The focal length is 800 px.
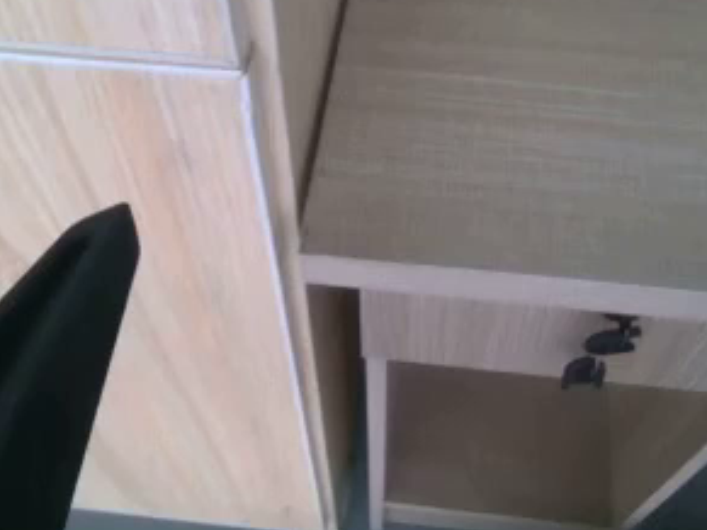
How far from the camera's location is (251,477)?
783mm

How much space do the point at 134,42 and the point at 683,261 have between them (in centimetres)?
27.5

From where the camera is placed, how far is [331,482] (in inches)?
31.25

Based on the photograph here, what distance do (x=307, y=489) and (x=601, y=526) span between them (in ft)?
1.15

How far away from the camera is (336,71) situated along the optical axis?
46.3cm

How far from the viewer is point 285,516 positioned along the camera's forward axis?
0.89 m

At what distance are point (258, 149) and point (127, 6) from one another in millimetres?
86

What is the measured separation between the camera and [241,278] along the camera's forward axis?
44.5cm

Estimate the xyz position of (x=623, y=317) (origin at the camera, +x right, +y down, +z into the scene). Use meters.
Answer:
(0.143, 0.028, 0.426)

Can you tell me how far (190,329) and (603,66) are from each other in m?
0.30

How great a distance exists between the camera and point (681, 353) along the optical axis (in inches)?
18.58

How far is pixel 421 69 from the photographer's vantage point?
1.527 feet

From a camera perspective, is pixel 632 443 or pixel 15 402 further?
pixel 632 443

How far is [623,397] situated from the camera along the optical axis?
902mm

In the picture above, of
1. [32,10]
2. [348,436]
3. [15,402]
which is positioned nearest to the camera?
[15,402]

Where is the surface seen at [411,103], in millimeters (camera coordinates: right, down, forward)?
(33, -90, 451)

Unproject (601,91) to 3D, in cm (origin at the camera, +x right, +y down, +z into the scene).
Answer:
(14.1, -9.9, 45.7)

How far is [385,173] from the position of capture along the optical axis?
425 mm

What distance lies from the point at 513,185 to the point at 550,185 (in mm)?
19

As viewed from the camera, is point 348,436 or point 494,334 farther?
point 348,436

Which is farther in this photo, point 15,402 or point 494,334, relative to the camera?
point 494,334

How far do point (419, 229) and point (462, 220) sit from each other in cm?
2.3

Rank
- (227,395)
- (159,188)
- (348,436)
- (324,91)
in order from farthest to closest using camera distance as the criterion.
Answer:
1. (348,436)
2. (227,395)
3. (324,91)
4. (159,188)
